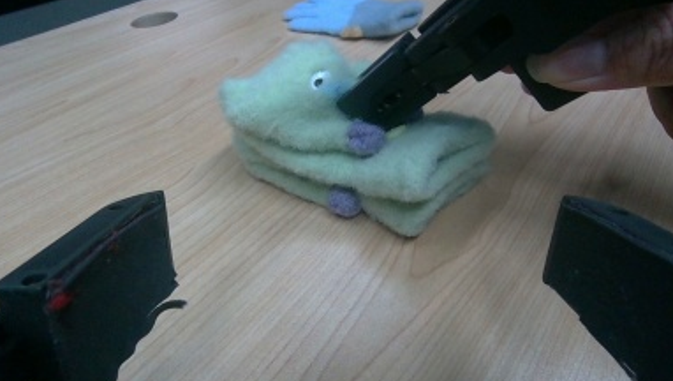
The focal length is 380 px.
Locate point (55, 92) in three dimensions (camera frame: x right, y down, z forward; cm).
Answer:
(-21.9, -7.6, 28.9)

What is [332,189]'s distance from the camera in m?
0.170

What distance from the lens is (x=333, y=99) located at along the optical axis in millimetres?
165

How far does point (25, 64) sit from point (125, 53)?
0.308 ft

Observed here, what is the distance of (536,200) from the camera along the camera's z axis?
173 millimetres

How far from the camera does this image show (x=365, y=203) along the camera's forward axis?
6.51 inches

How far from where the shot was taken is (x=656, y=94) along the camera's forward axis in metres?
0.150

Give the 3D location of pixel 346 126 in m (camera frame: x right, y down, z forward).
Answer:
(0.004, -0.027, 0.160)

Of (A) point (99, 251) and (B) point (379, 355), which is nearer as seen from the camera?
(A) point (99, 251)

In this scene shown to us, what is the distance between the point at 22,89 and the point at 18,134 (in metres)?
0.084

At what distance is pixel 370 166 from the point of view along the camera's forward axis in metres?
0.155

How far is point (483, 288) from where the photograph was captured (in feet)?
0.463

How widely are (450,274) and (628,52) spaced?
0.088 meters

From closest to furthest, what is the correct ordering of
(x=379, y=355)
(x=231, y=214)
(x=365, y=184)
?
(x=379, y=355)
(x=365, y=184)
(x=231, y=214)

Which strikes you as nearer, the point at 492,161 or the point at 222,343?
the point at 222,343

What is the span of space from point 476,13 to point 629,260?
76 millimetres

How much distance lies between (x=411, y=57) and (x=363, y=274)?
8.2 centimetres

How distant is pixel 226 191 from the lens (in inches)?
7.47

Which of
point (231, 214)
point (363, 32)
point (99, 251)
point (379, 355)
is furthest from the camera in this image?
point (363, 32)

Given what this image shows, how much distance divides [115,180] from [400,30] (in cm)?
24.4

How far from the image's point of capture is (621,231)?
72 mm

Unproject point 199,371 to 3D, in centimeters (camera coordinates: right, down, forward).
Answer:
(-4.5, 6.0, 12.3)

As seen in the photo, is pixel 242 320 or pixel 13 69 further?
pixel 13 69
